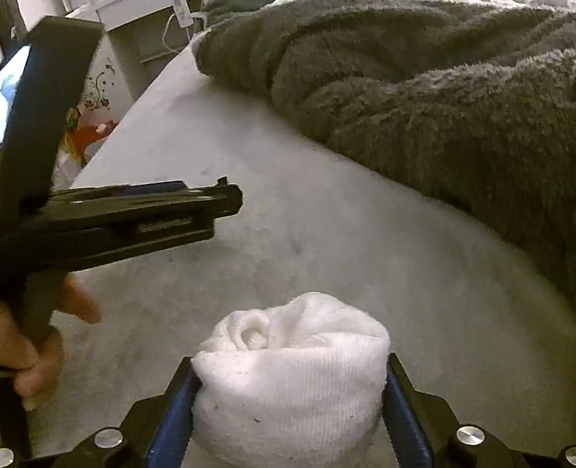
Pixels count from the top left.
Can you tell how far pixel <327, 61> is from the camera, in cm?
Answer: 30.9
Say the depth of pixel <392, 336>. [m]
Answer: 0.171
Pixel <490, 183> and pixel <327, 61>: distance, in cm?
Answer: 19.2
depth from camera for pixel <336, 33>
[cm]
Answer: 31.2
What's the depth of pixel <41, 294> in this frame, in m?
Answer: 0.125
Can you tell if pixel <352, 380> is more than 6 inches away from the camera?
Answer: no
